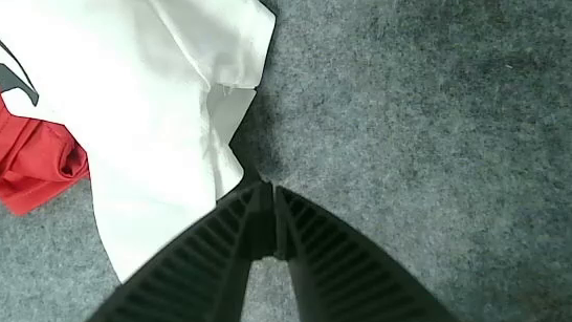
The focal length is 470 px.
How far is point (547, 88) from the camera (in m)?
0.246
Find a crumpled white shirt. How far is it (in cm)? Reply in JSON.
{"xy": [123, 43], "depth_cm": 21.0}
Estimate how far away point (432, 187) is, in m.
0.257
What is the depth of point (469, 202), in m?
0.253
